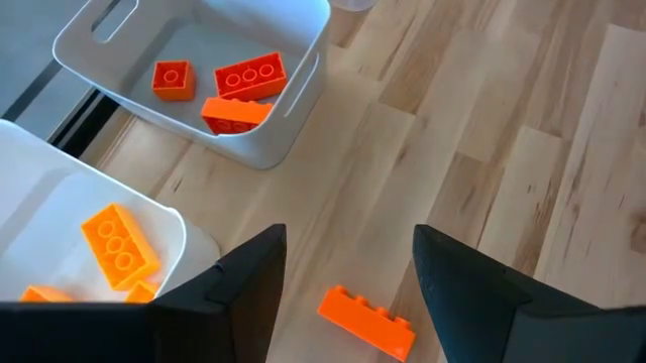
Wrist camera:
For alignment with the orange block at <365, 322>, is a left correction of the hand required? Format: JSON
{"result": false}
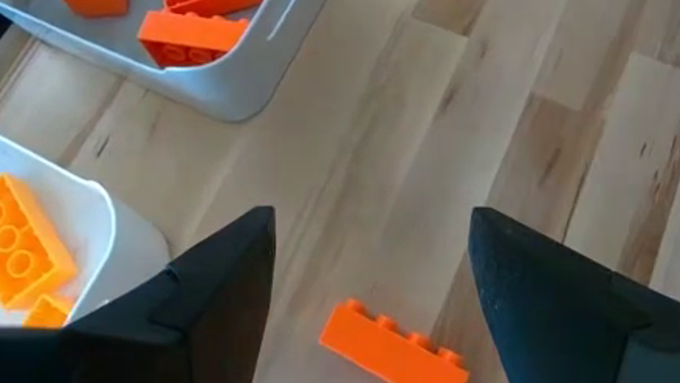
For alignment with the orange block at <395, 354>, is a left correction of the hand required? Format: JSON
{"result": false}
